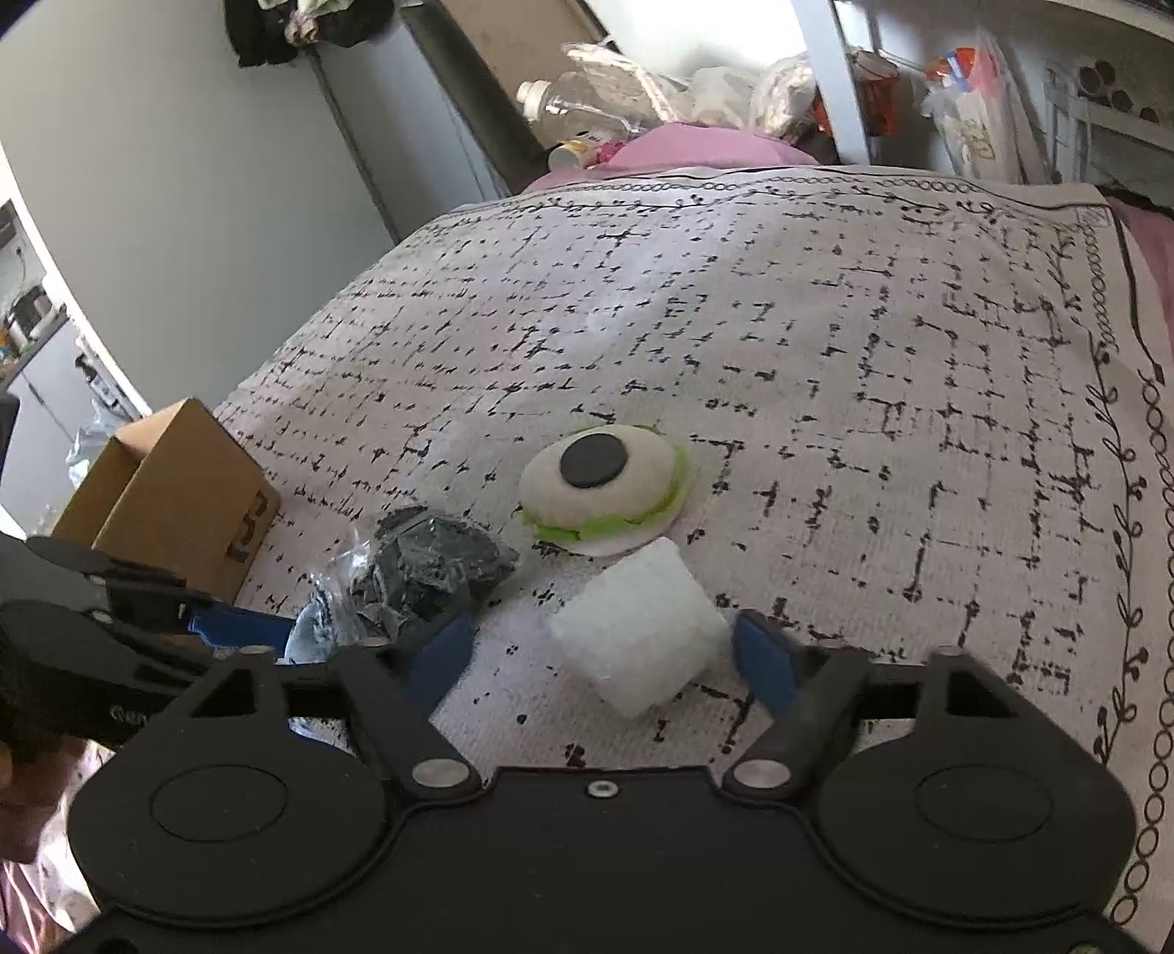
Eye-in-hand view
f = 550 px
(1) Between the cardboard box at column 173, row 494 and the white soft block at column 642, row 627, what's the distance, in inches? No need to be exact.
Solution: about 11 inches
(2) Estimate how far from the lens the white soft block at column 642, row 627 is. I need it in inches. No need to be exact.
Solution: about 6 inches
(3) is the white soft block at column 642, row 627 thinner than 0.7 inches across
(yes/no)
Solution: no
